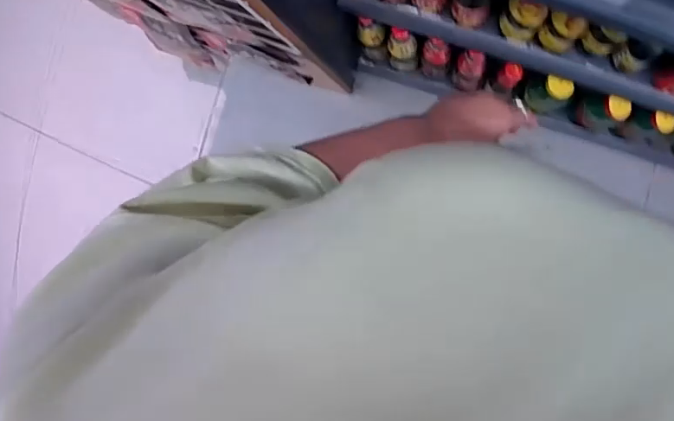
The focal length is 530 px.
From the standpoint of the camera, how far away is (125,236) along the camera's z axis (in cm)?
25.5

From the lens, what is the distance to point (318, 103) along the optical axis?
151.1 cm

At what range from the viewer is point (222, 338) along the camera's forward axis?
168 mm

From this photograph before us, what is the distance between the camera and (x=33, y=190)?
172.9 centimetres

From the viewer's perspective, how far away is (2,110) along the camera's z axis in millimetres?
1697

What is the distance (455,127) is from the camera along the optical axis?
1.523 feet
